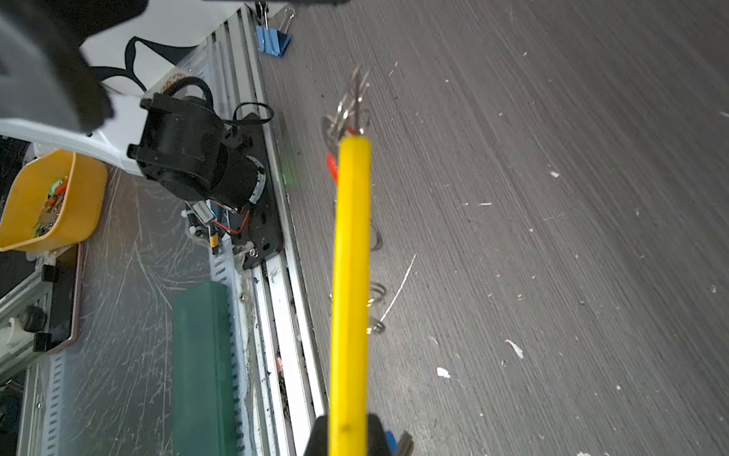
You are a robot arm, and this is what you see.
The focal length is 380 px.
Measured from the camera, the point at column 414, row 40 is 42.1 cm away.
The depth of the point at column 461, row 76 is 38.3 cm.
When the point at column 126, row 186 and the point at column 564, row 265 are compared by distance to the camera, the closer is the point at column 564, row 265.
